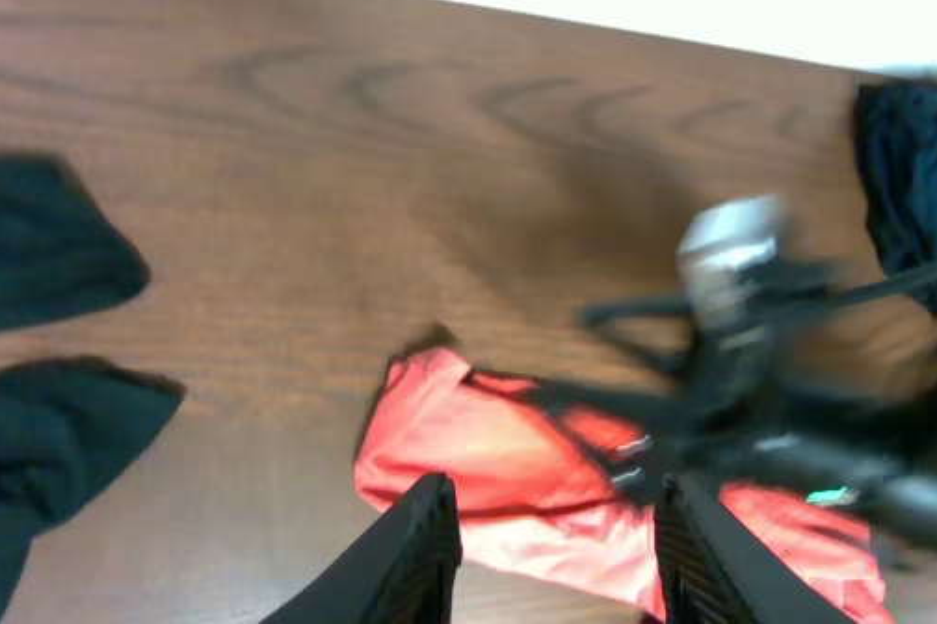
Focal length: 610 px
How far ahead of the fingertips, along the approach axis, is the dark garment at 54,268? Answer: Around 10.5 in to go.
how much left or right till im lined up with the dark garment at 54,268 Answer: 12.4 in left to line up with the dark garment at 54,268.
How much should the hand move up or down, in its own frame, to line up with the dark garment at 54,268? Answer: The up/down move of the end effector in its own frame that lines it up with the dark garment at 54,268 is 3.1 in down.
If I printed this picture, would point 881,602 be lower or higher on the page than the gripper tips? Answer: Point 881,602 is lower in the picture.
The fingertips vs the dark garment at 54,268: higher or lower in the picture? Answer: In the picture, the fingertips appear lower than the dark garment at 54,268.
